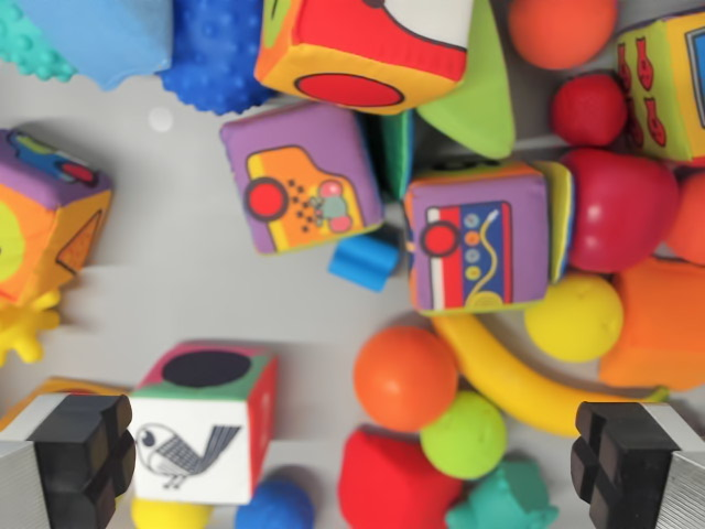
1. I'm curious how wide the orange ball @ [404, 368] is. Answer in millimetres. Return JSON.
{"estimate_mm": 69}
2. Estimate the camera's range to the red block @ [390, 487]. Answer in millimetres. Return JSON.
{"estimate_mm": 409}
